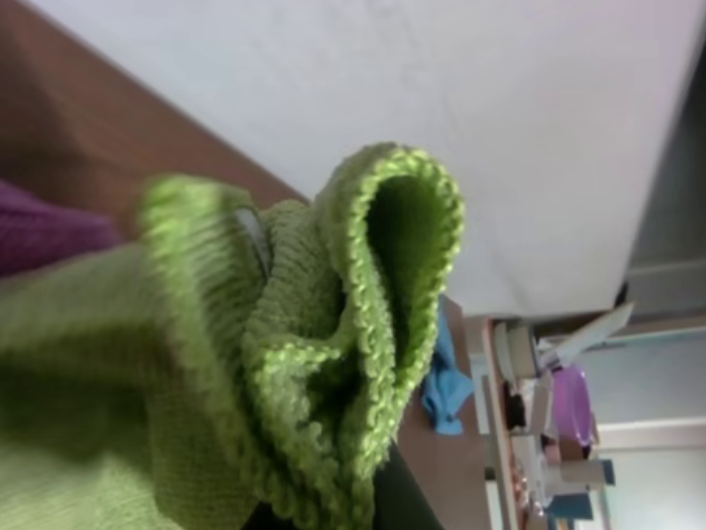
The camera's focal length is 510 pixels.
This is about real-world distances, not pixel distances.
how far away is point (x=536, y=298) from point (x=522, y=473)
Approx. 0.50 m.
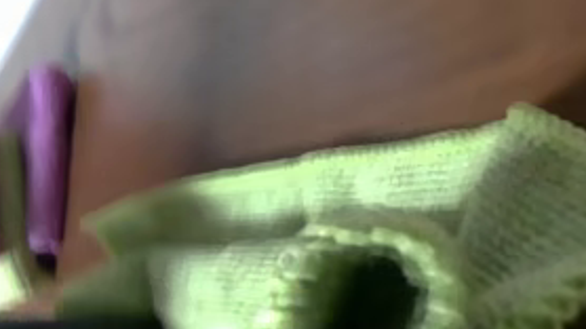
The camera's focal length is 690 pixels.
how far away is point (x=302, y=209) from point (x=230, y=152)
Approx. 0.07 m.
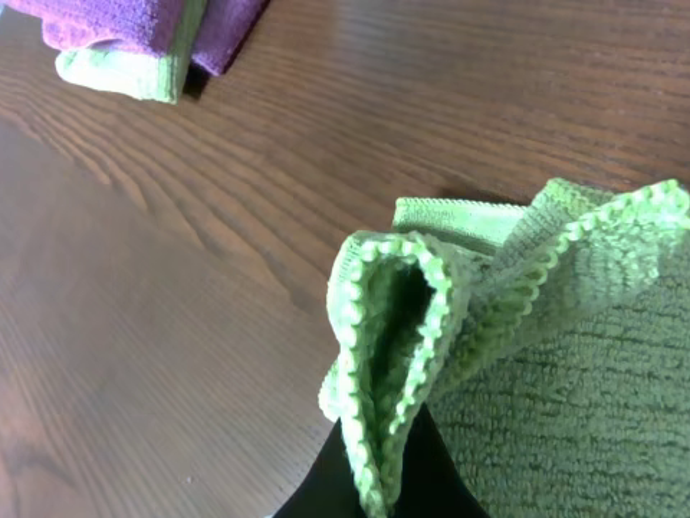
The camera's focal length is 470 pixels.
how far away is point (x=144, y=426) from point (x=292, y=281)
Approx. 0.14 m.
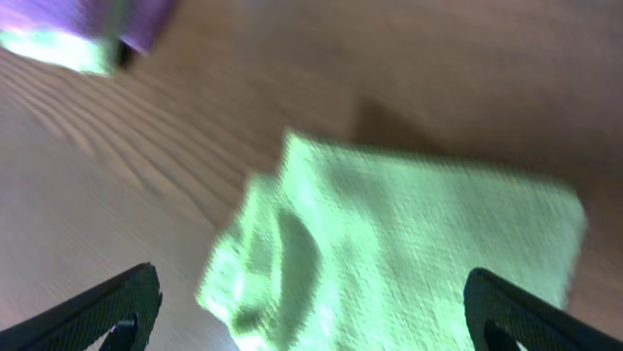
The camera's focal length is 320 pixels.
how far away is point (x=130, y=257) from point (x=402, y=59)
Approx. 0.26 m.
